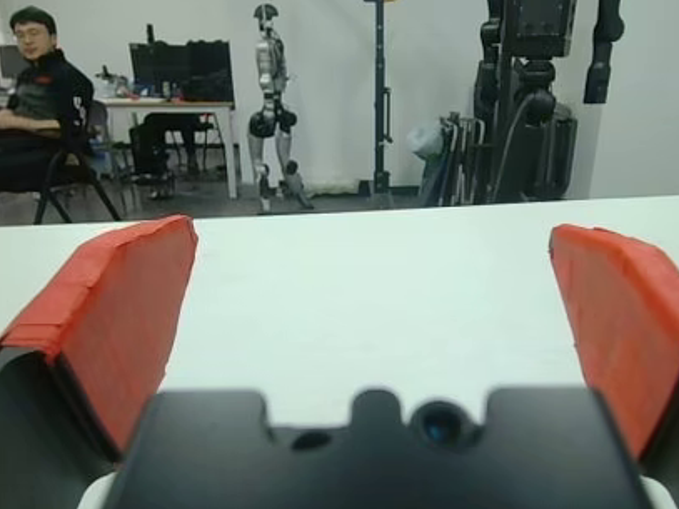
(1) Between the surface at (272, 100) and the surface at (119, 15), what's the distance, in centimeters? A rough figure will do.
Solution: I get 182cm.
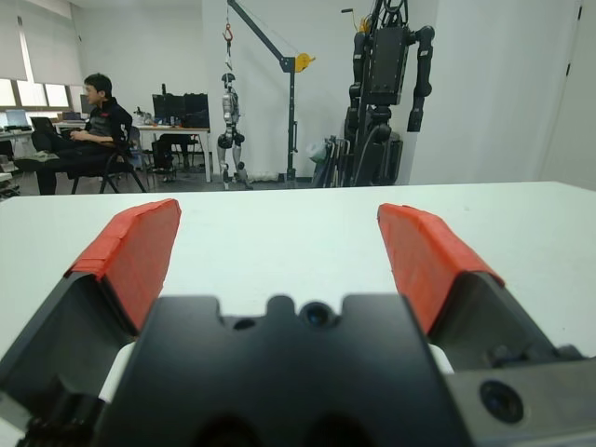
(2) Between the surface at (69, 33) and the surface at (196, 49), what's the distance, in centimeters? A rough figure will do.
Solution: I get 212cm.
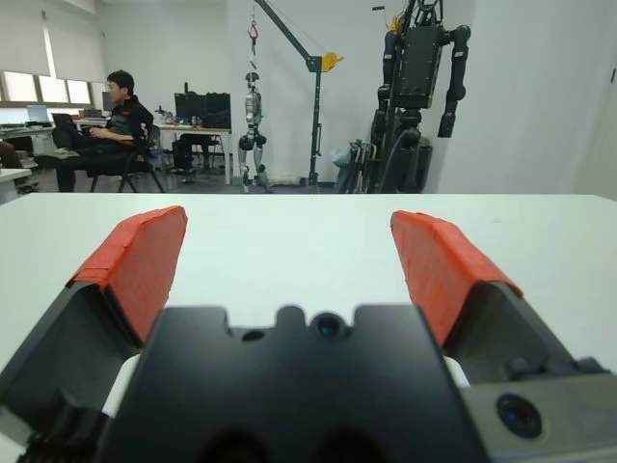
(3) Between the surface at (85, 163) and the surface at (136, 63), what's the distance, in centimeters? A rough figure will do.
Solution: I get 232cm.
